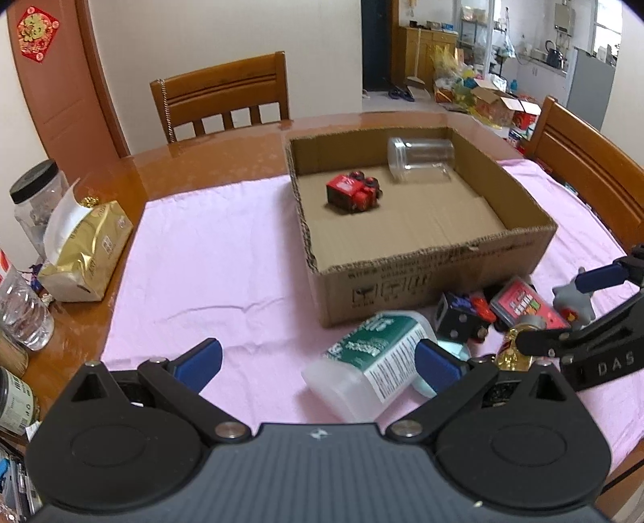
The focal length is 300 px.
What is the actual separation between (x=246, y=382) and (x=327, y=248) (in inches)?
6.01

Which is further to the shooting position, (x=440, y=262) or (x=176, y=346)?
(x=176, y=346)

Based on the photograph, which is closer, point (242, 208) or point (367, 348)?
point (367, 348)

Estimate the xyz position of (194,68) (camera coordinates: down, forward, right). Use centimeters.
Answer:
(-133.7, 151.7, -81.6)

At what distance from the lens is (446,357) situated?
0.109 meters

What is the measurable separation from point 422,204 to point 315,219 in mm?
135

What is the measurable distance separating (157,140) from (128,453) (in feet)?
7.787

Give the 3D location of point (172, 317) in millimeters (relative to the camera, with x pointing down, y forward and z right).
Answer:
(47, 277, -148)

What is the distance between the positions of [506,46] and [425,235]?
4.597 metres

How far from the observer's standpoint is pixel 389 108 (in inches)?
106.38

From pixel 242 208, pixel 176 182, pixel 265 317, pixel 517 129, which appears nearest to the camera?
pixel 265 317

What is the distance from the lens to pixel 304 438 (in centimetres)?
5.7

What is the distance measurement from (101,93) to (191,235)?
2011 mm

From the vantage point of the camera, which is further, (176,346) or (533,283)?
(533,283)

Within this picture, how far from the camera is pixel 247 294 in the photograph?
11.51 inches

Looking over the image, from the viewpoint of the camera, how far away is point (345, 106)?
196.4 cm

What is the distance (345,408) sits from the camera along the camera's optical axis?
0.165 m

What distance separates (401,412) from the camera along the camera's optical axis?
0.210 meters

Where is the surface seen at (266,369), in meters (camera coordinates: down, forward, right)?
(0.083, 0.240, -0.044)

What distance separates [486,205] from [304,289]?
0.843ft

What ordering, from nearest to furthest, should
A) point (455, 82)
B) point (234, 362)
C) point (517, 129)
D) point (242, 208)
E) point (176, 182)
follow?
point (234, 362) → point (242, 208) → point (176, 182) → point (517, 129) → point (455, 82)

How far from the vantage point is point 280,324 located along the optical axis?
0.880 ft

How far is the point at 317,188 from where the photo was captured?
386mm
